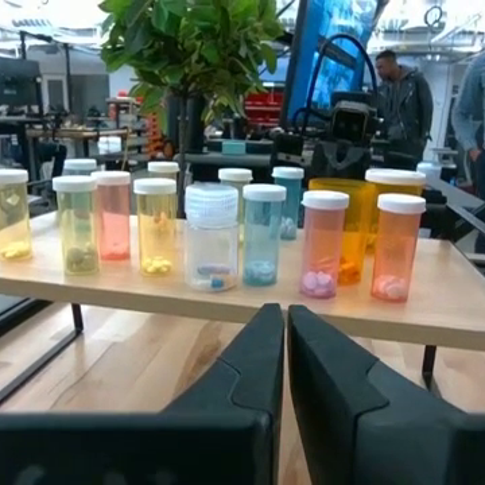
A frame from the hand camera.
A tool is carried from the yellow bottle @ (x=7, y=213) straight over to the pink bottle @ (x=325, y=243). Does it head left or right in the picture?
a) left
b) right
b
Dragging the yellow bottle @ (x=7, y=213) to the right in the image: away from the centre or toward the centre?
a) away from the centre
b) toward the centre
b
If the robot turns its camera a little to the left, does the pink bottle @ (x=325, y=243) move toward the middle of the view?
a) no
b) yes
a
